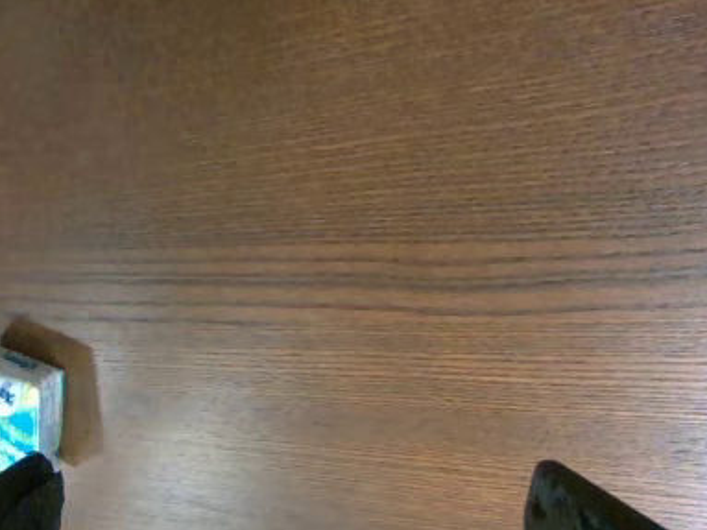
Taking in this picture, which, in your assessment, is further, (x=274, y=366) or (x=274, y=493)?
(x=274, y=493)

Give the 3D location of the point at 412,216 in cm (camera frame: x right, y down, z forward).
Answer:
(2.1, -1.8, 22.5)

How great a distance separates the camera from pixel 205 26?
22.5cm

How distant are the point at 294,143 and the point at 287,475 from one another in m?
0.158

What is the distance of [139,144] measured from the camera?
9.90 inches

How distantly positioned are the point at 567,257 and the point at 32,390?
0.260m

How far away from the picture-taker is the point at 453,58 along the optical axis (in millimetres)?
203

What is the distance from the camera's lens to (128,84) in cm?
24.4

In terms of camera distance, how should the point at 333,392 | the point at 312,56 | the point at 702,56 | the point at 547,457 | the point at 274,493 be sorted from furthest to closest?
1. the point at 274,493
2. the point at 333,392
3. the point at 547,457
4. the point at 312,56
5. the point at 702,56

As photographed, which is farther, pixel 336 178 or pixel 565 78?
pixel 336 178

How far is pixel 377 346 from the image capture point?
0.247m

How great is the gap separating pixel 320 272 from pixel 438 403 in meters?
0.071

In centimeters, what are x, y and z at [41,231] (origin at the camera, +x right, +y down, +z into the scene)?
(-15.7, -1.7, 28.6)

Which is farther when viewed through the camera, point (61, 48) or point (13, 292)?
point (13, 292)

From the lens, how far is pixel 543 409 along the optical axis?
23.4cm

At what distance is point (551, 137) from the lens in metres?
0.202

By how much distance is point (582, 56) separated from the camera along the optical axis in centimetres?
19.2

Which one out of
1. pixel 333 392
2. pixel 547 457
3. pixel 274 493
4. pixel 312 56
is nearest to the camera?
pixel 312 56

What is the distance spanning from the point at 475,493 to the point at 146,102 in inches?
8.41

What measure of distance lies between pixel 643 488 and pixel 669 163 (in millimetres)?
120

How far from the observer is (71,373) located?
0.312m

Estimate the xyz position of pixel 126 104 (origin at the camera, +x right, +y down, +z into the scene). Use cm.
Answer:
(-9.7, -6.9, 24.7)

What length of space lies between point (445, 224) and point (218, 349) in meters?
0.122
